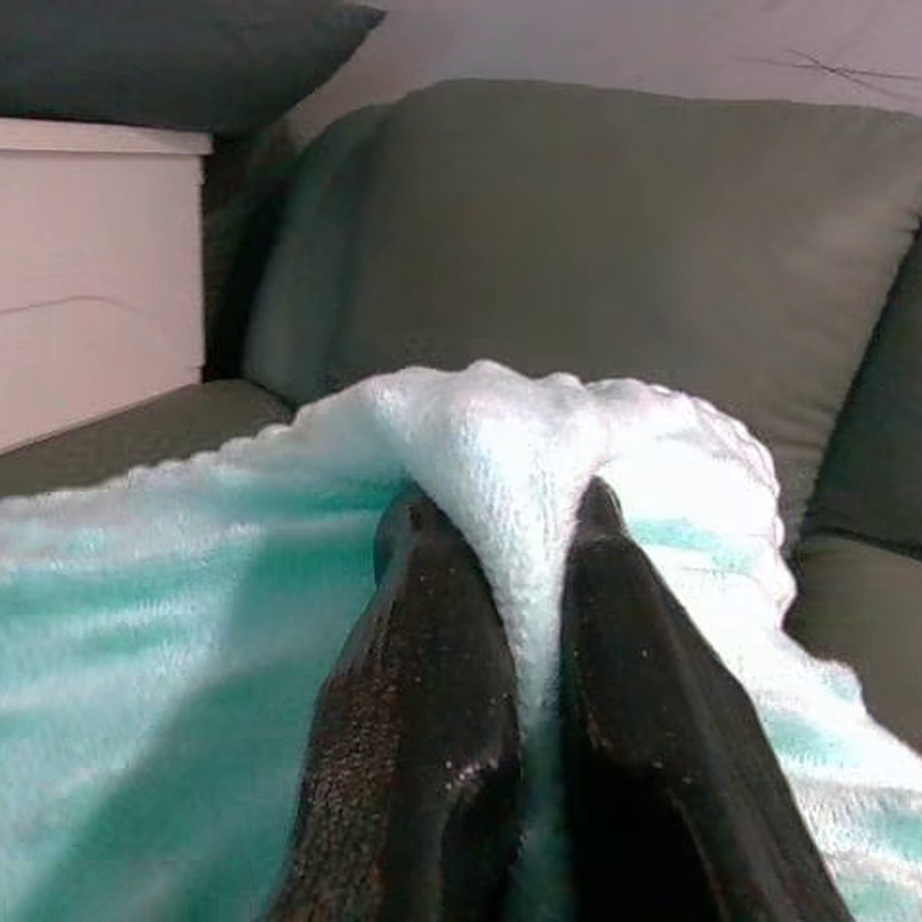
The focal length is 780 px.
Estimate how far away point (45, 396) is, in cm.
77.1
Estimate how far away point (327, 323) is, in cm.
91.4
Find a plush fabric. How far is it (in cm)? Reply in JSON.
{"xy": [788, 216], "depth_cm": 65.3}
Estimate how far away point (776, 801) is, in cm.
5.9
